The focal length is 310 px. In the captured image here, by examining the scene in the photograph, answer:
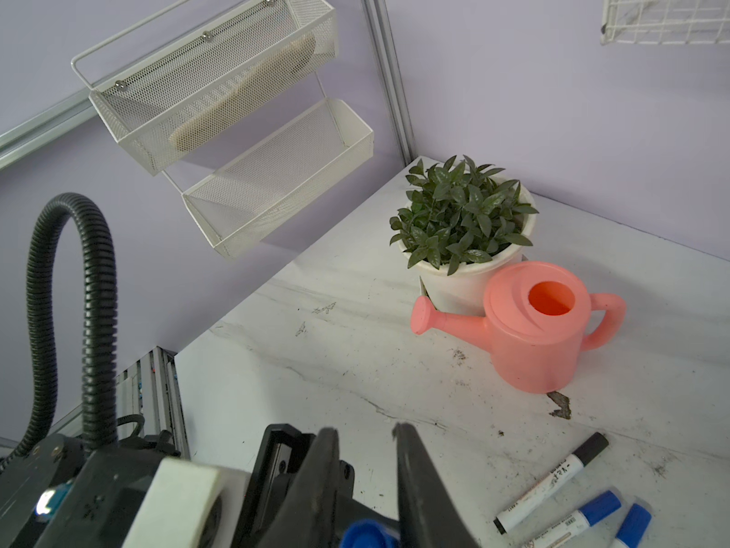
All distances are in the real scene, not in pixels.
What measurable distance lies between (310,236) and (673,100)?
630 millimetres

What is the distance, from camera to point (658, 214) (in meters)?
0.414

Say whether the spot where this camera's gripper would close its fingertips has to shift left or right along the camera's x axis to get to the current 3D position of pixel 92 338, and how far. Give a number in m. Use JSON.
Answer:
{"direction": "left", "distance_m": 0.097}

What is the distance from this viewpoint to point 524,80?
453 millimetres

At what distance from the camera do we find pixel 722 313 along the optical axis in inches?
13.82

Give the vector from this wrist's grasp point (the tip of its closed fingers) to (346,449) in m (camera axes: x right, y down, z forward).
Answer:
(-0.022, 0.166, 0.311)

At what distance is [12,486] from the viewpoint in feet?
0.490

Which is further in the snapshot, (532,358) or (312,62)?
(312,62)

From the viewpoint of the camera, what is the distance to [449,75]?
556 millimetres

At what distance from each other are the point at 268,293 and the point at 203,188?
0.742 ft

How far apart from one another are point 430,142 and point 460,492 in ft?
2.084

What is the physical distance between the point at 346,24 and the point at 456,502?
28.66 inches

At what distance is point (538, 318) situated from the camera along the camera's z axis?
29.9 centimetres

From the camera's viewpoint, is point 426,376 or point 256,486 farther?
point 426,376

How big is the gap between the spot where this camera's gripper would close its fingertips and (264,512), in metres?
0.097

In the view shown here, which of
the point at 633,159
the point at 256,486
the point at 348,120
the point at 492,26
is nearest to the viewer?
the point at 256,486

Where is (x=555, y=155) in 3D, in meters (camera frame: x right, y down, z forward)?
(0.301, -0.176, 0.482)

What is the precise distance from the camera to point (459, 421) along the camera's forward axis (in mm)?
380

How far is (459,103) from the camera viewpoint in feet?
1.897

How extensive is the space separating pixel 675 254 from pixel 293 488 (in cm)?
54.7

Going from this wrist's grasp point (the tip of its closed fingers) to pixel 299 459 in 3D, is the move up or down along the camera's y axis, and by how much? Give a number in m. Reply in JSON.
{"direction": "down", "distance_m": 0.053}

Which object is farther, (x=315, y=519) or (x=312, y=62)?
(x=312, y=62)

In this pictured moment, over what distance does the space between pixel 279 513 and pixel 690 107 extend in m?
0.498

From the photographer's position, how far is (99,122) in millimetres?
443

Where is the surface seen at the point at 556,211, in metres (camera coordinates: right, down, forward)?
(0.321, -0.099, 0.515)

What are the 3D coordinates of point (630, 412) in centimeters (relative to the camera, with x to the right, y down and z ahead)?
(28.0, 13.6, 32.8)

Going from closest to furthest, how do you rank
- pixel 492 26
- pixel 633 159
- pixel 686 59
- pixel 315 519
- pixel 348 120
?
pixel 315 519
pixel 686 59
pixel 633 159
pixel 492 26
pixel 348 120
